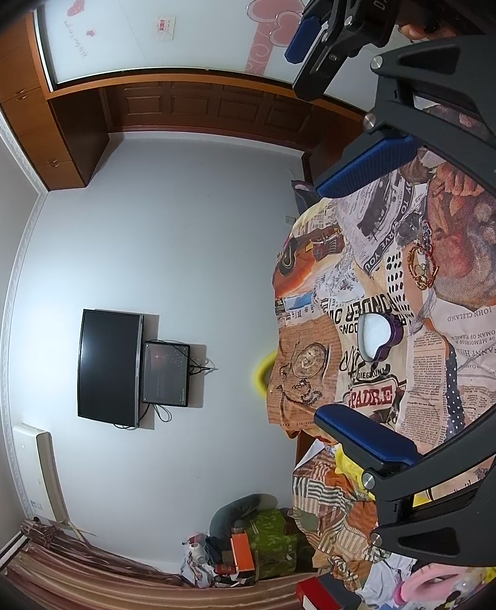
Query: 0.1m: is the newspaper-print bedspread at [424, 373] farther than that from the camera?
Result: yes
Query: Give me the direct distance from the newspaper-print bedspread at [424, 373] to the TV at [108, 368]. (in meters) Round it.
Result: 1.6m
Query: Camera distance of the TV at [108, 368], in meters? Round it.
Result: 1.3m
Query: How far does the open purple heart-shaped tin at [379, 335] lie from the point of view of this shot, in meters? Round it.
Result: 0.4m
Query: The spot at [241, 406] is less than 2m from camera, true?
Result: yes
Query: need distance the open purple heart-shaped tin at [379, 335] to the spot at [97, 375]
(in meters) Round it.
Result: 1.5m
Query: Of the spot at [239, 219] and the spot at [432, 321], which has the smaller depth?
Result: the spot at [432, 321]
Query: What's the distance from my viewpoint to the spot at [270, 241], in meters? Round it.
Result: 1.8m
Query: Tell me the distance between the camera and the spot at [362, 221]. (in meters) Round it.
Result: 0.5m
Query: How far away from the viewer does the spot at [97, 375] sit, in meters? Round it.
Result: 1.3m
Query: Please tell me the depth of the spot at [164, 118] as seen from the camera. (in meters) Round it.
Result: 1.6m
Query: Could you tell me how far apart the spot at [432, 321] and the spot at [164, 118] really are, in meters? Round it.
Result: 2.4m
